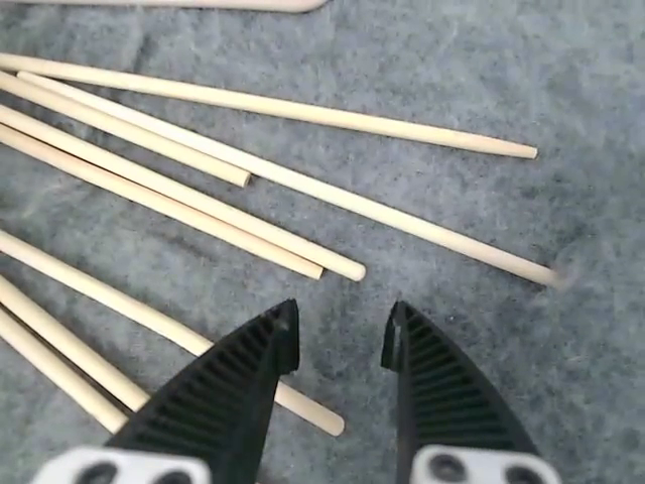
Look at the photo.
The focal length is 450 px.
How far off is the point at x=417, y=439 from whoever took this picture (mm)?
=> 83 millimeters
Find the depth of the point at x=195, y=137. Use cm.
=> 16.0 centimeters
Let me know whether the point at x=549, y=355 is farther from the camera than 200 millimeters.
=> no
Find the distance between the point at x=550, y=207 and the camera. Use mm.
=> 159 millimeters
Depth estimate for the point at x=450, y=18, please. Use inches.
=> 6.9 inches
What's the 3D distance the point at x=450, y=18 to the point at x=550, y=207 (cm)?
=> 8.1 centimeters
